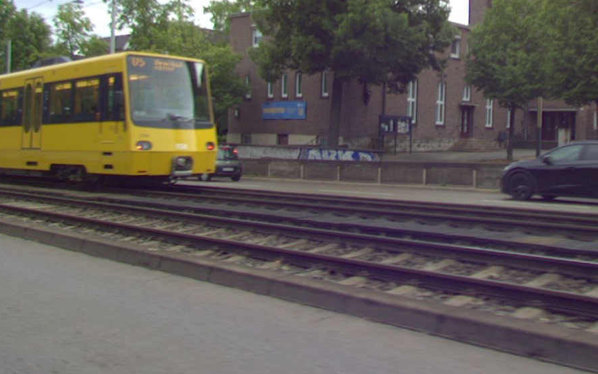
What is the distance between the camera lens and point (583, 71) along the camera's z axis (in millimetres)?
26952

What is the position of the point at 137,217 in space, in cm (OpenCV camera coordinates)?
(-301, 54, 1345)

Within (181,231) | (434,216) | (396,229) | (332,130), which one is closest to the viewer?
(396,229)

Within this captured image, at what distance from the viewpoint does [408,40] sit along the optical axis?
28845 mm

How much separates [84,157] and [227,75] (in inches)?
171

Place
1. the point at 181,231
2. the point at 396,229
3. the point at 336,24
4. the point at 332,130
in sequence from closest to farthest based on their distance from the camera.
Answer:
the point at 396,229, the point at 181,231, the point at 336,24, the point at 332,130

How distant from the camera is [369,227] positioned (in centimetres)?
989

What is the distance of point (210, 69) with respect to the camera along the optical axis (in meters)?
17.6

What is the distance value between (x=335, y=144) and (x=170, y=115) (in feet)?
55.6

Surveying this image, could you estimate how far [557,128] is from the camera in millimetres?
48867

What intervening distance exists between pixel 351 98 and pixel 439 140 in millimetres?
8775

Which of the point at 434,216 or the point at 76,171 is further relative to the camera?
the point at 76,171

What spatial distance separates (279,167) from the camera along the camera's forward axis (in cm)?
2910

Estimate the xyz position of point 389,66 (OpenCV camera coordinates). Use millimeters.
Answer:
(4007, -5168, 29273)

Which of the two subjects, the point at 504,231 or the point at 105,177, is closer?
the point at 504,231

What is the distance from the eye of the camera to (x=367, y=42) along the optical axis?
2804 cm

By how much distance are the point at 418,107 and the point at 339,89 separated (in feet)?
32.4

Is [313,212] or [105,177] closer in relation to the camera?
[313,212]

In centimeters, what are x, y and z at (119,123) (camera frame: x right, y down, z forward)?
(-428, -153, 1710)

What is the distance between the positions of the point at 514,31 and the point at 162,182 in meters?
19.8

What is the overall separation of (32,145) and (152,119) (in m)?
6.72

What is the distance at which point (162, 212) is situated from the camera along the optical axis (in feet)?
46.7

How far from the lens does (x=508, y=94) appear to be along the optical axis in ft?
97.9
